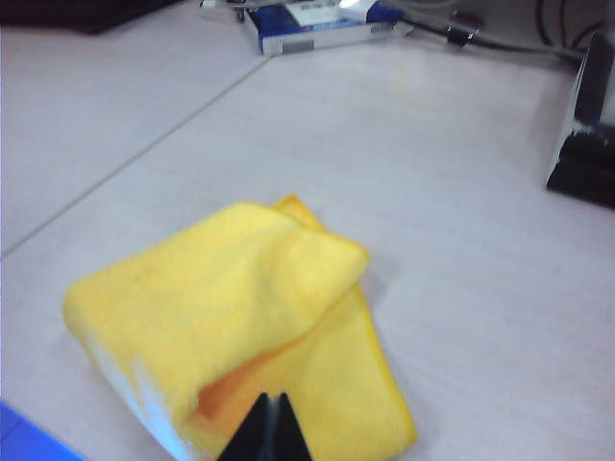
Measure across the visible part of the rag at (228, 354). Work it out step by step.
True span ≈ 14.3 cm
Edges: (114, 386), (370, 316)
Span in the image = √((370 − 114)² + (386 − 316)²) = 265 px
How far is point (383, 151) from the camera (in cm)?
39.2
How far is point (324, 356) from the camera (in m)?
0.241
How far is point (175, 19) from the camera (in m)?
0.603
